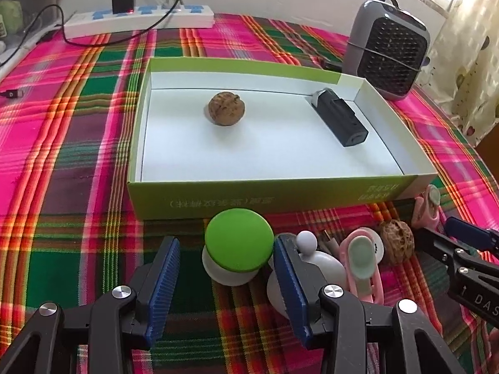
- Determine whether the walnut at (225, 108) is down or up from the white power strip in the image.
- down
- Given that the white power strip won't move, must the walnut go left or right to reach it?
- left
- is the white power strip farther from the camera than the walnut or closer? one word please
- farther
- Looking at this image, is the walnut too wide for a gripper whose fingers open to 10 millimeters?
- yep
